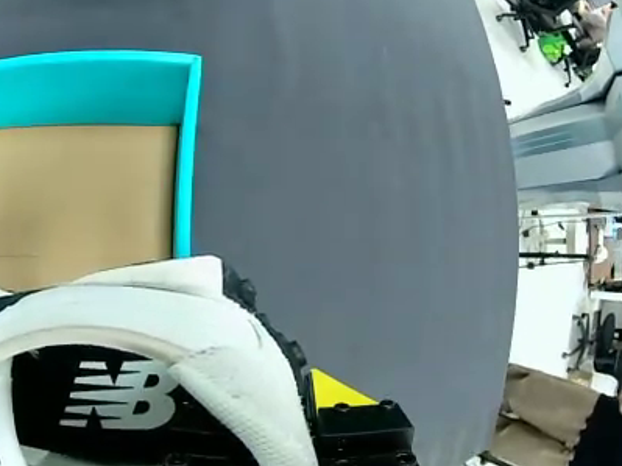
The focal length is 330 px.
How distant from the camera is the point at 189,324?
0.246ft

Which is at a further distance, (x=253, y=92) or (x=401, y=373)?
(x=401, y=373)

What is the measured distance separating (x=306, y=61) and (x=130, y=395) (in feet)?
1.42

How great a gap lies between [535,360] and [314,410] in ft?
9.38

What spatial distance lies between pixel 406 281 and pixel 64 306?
0.45m

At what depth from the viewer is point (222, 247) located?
0.35 m

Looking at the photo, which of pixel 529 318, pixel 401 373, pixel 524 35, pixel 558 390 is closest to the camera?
pixel 401 373

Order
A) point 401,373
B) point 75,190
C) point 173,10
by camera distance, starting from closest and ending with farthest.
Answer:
point 75,190
point 173,10
point 401,373

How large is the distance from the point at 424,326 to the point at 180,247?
40.4 centimetres

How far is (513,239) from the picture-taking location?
60.6 centimetres

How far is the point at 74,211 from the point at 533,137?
1.08 m

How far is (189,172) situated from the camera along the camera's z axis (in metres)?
0.21

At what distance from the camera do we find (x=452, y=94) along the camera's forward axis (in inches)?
21.20

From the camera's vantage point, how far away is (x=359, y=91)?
44.0 cm

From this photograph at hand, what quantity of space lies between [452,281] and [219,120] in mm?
428

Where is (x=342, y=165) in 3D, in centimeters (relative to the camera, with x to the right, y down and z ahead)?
(4.1, -8.7, 42.0)

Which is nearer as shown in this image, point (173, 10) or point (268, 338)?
point (268, 338)

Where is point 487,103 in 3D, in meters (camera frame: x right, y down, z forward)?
(0.377, -0.277, 0.592)

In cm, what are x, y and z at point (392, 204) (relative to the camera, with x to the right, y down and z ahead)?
(11.4, -4.0, 45.5)

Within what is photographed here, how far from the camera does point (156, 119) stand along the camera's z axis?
300mm

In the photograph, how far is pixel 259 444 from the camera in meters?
0.07

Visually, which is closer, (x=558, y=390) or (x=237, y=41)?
(x=237, y=41)

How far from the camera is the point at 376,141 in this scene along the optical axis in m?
0.45
